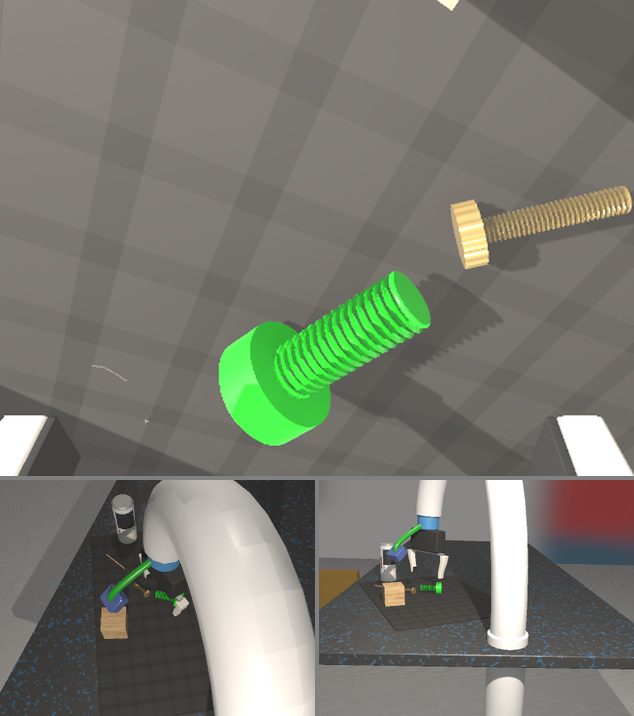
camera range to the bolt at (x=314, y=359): 15.6 centimetres
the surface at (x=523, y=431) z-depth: 22.1 centimetres
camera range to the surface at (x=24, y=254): 16.8 centimetres
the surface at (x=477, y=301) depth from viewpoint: 17.7 centimetres
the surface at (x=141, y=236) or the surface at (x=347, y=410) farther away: the surface at (x=347, y=410)
